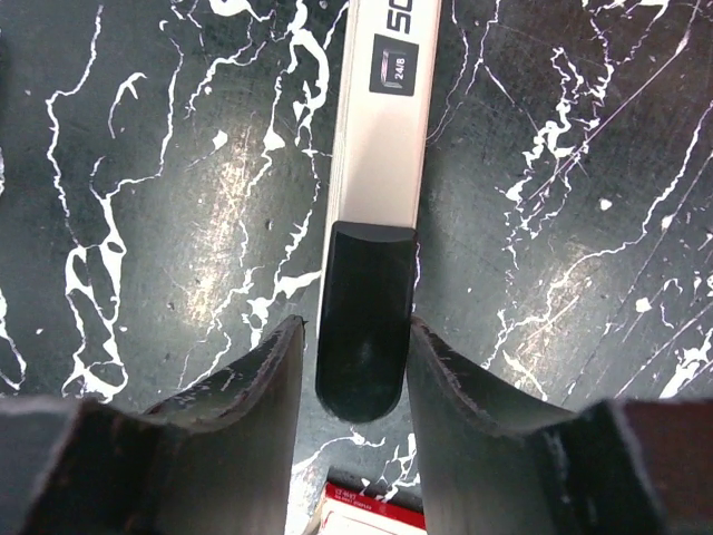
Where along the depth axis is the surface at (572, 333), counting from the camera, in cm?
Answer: 19.0 centimeters
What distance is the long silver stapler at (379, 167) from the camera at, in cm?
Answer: 13.9 centimeters
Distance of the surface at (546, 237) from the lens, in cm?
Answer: 17.9 centimeters
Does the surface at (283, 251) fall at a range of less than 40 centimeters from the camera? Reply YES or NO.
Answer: YES
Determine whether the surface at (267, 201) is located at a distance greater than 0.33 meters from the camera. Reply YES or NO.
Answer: NO
